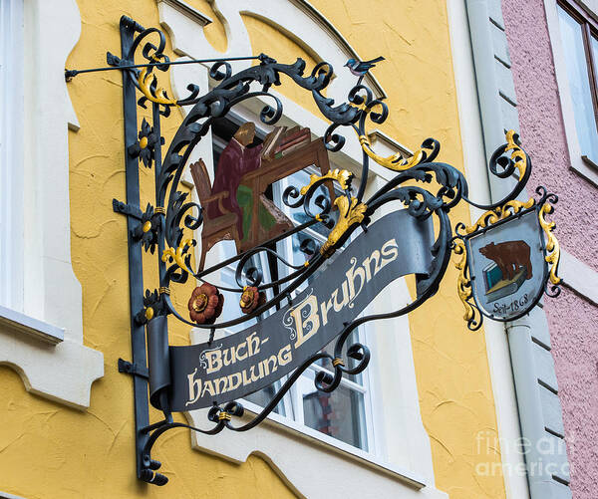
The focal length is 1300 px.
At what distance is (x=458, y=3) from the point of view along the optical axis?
8.81 m

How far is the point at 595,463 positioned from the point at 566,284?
1.23 m

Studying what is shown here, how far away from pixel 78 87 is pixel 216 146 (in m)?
1.12

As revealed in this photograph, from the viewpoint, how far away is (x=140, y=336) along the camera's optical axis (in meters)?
5.33

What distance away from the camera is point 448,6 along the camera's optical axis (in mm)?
8672

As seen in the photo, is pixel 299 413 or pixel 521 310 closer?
pixel 521 310

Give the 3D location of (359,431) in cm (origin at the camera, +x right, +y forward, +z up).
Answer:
(31, 673, -94)

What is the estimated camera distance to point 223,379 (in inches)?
191

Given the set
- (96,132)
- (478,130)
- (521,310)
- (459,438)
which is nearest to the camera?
(521,310)

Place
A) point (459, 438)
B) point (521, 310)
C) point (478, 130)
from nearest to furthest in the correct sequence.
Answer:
point (521, 310)
point (459, 438)
point (478, 130)

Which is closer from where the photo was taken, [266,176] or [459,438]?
[266,176]

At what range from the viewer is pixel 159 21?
20.8 ft

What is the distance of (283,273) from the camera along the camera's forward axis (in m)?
6.61

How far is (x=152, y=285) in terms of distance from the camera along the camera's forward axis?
219 inches

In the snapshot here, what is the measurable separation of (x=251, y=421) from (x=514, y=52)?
496cm

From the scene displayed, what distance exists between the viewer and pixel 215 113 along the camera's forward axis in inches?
206

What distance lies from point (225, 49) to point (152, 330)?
2030 millimetres

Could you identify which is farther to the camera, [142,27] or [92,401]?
[142,27]

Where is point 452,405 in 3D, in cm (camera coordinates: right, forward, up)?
(85, 717, -86)

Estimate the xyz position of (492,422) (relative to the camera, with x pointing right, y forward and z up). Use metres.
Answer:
(1.10, 7.40, -0.99)

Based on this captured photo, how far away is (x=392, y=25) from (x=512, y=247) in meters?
3.64

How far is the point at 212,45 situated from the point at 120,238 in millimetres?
1504

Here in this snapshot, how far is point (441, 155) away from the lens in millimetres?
7918
